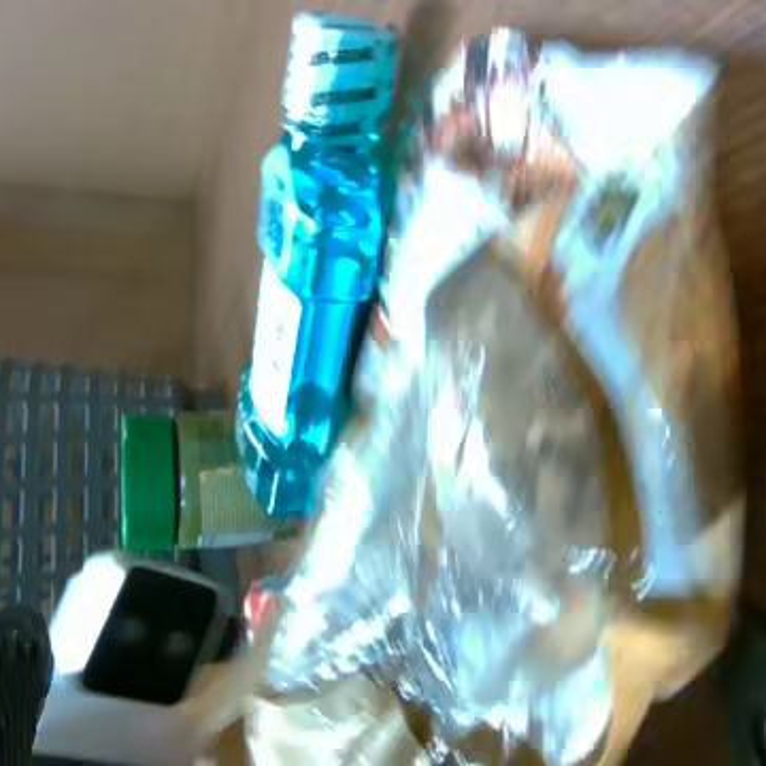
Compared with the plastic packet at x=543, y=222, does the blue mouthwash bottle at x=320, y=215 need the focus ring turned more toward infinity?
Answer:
yes
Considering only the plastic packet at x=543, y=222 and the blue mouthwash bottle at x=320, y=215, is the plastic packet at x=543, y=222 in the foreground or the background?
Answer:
the foreground
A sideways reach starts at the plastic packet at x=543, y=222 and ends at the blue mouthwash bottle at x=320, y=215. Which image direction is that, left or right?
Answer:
left
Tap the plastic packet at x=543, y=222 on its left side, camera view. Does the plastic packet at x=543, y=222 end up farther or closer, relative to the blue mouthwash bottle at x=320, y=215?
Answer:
farther
